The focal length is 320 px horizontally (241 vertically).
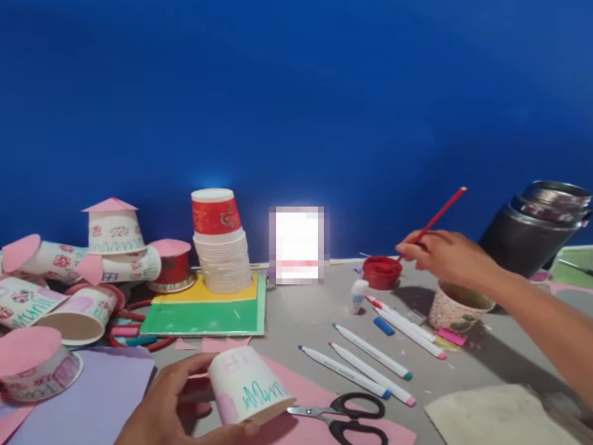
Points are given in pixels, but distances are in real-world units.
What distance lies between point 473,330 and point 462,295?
0.07m

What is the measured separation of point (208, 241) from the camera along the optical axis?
1.399 ft

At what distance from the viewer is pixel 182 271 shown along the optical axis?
0.47m

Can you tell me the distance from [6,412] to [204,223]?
323 millimetres

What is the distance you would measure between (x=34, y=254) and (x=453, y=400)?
521 millimetres

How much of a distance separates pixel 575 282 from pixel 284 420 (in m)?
0.56

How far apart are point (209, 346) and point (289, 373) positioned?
0.11 m

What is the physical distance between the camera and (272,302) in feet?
1.56

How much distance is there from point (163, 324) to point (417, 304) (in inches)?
14.31

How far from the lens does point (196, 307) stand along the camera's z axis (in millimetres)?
437

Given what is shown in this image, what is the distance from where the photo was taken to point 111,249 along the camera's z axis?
38.4 cm

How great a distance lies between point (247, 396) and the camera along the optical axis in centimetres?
25.8

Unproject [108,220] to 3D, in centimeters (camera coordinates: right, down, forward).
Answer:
(-23.0, -0.2, 38.4)

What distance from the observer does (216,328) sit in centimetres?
40.5

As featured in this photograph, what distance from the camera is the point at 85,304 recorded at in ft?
1.17

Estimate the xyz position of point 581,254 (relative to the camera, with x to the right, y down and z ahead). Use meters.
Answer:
(0.570, 0.087, 0.645)

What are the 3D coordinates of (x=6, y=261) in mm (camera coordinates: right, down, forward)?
(-345, 62, 369)

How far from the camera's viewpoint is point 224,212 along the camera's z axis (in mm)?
408
